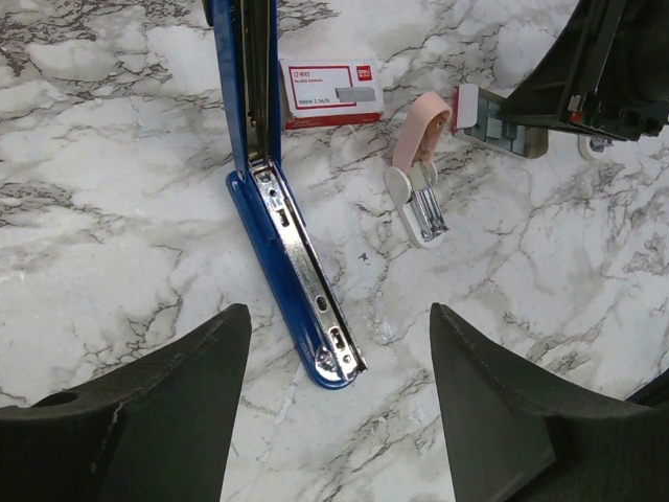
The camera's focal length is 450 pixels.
<question>distance camera the red-and-white box at (332, 88)
Round it. Don't use digits.</question>
<answer>twenty-nine centimetres</answer>
<question>Left/right offset of the blue stapler at (253, 188) with respect to the end effector? Round it. Don't use digits.</question>
<answer>five centimetres left</answer>
<question>If the end effector travels 7.7 centimetres straight along where it's pointed, does it stop short of the blue stapler at (253, 188)?</question>
<answer>yes</answer>
